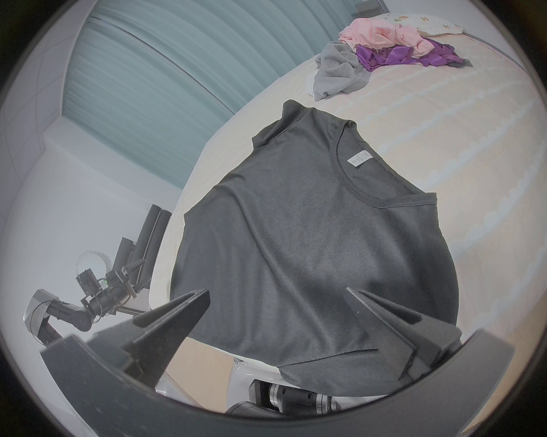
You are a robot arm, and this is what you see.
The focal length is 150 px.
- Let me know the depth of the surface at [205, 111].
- ~130.0 cm
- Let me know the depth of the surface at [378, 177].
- ~15.3 cm
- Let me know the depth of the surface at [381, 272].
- ~11.6 cm
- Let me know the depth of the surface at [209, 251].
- ~32.6 cm
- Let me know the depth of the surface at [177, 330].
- ~5.4 cm
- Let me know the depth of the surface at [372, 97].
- ~21.1 cm
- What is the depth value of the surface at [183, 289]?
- ~33.7 cm
